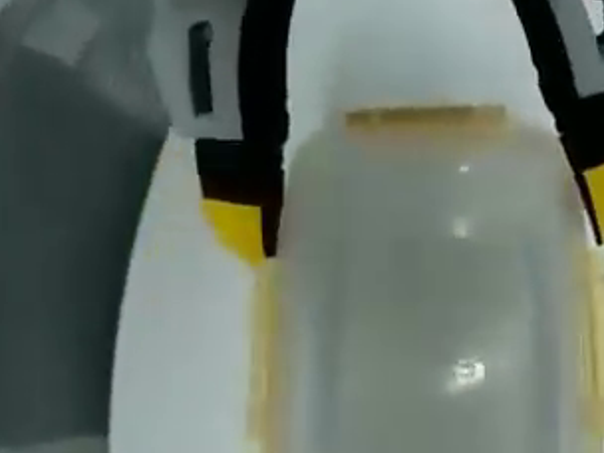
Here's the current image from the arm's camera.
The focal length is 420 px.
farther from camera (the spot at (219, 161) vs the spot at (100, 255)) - the spot at (100, 255)
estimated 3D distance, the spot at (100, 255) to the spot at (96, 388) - 9.3 cm
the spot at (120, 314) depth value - 25.9 cm
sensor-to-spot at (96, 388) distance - 25.5 cm
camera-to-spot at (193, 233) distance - 26.0 cm
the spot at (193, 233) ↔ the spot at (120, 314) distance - 7.4 cm
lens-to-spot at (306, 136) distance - 26.2 cm
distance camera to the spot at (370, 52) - 27.8 cm
